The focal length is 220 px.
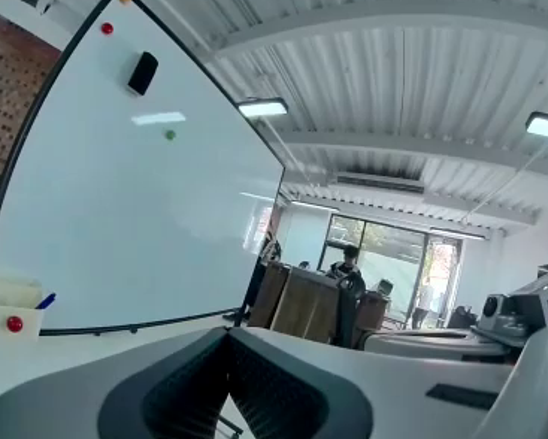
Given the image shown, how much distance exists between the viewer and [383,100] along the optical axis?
7.278ft

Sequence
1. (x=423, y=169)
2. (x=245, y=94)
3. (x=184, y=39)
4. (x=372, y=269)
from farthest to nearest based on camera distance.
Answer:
(x=372, y=269) > (x=423, y=169) > (x=245, y=94) > (x=184, y=39)

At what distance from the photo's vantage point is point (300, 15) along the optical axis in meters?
1.393

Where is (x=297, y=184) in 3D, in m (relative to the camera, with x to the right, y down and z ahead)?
(0.464, -0.669, 4.330)

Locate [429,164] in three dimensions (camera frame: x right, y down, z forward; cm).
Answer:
(236.4, -79.1, 314.2)

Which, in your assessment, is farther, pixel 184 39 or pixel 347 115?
pixel 347 115

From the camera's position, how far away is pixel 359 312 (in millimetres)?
2244

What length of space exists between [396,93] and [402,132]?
711 millimetres

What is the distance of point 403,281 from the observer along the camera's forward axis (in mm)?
4490

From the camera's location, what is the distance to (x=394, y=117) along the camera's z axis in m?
2.411

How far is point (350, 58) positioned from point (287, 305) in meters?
2.523

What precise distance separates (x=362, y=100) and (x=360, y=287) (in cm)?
195.5

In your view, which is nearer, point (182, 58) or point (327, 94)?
point (182, 58)

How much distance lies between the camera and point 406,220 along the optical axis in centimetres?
451.0

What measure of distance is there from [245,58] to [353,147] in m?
1.754

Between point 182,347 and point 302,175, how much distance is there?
428.1 centimetres

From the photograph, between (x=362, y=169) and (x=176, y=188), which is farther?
(x=362, y=169)

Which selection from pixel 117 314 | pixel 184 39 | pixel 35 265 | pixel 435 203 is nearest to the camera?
pixel 35 265

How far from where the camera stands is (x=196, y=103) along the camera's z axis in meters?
0.659

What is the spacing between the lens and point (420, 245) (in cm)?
444.3

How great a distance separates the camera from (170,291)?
726mm

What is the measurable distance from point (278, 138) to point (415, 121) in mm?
1810

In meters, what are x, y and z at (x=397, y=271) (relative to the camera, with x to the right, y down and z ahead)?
(2.618, 1.072, 4.561)
